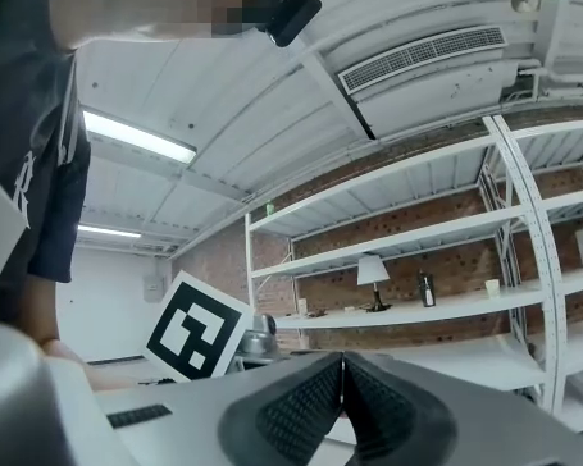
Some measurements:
Pixel (390, 191) lies at roughly 1.33 m from the camera.
In this image, the depth of pixel (164, 205) is roughly 3.40 m.
The 3D distance between pixel (214, 228) and pixel (328, 291) comes to 2.58 m.
